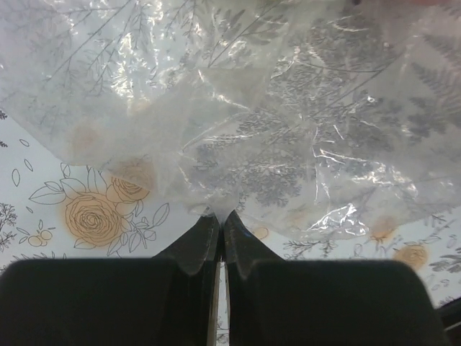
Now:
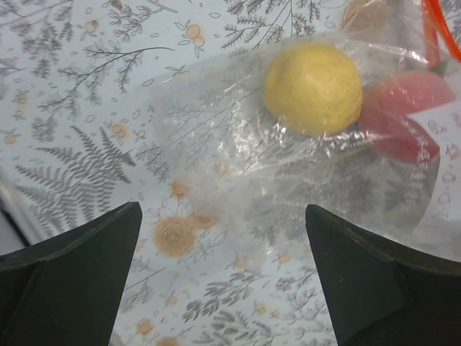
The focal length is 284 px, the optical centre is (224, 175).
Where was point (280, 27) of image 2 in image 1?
out of view
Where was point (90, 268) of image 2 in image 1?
on the gripper
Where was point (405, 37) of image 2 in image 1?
out of view
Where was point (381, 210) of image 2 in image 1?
[402, 146]
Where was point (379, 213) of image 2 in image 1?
[400, 151]
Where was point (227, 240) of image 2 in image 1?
[172, 216]
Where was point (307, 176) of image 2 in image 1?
[280, 104]
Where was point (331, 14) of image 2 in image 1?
out of view
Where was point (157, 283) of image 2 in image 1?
hidden
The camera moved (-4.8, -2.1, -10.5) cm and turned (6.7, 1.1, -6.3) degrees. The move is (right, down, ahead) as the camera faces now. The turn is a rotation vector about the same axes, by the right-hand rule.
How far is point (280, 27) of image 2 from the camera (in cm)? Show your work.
Match in image 1: out of view, so can't triangulate
Depth ~ 25.8 cm
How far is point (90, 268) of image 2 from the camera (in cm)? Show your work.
Match in image 1: it moves with the camera, so can't triangulate
Depth ~ 9.6 cm
